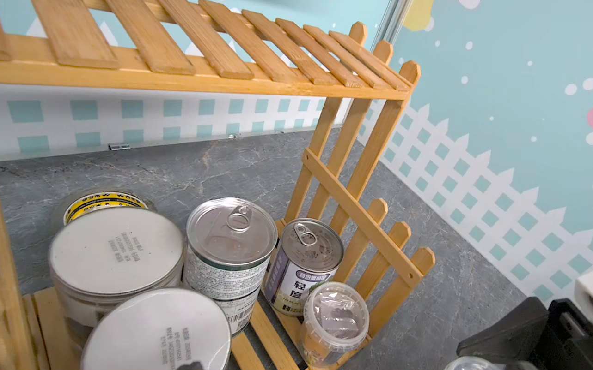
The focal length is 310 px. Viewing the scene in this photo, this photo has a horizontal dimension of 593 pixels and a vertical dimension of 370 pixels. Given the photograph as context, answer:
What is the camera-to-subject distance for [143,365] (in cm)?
20.3

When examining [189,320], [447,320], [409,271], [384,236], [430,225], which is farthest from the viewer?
[430,225]

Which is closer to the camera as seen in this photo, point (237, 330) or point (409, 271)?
point (409, 271)

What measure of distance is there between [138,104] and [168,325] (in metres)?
0.420

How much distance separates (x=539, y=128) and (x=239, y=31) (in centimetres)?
61.5

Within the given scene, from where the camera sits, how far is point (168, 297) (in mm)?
239

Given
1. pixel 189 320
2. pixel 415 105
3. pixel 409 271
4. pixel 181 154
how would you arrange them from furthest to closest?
pixel 415 105
pixel 181 154
pixel 409 271
pixel 189 320

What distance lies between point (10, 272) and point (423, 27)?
79.1 centimetres

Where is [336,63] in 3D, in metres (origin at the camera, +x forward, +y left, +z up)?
(0.246, -0.033, 0.088)

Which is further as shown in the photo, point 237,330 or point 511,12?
point 511,12

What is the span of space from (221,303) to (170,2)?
0.706ft

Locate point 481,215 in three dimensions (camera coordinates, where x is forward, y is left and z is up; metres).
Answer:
(0.661, -0.436, -0.067)

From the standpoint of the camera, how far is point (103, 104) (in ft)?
1.721

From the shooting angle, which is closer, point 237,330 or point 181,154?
point 237,330

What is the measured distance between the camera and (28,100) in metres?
0.469

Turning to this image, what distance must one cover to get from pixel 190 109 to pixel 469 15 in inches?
23.33

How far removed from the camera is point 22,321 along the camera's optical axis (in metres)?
0.185

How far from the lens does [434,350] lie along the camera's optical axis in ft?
1.308

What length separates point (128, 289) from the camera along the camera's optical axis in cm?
23.8

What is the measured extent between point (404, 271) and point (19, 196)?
44.8 cm

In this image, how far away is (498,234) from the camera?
63.8 centimetres

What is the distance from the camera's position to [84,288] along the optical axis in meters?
0.232

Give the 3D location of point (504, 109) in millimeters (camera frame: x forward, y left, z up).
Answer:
(598, -436, 149)
